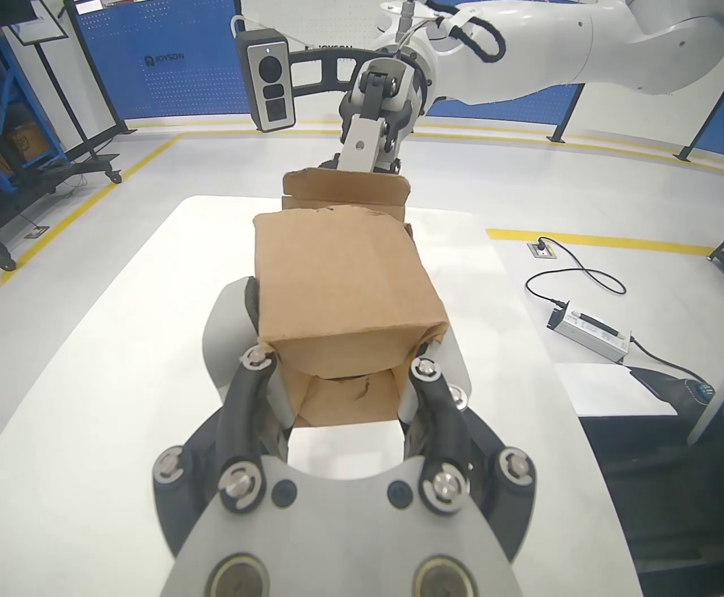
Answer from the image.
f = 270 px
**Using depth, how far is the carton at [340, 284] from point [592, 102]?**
approximately 155.2 inches

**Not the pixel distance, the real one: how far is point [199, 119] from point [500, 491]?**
approximately 143.1 inches

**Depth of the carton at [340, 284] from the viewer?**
approximately 4.2 inches

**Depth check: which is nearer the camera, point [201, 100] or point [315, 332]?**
point [315, 332]

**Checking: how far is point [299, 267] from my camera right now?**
approximately 4.4 inches

